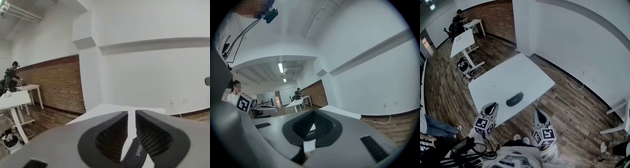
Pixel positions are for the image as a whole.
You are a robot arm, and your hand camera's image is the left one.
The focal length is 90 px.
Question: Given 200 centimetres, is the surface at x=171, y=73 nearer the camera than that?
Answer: yes

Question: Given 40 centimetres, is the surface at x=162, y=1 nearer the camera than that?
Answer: no

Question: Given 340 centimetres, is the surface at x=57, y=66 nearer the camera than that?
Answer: yes

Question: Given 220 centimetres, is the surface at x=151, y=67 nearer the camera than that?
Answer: yes

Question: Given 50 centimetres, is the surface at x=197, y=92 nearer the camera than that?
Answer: no

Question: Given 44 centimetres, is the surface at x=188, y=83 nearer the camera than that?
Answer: no

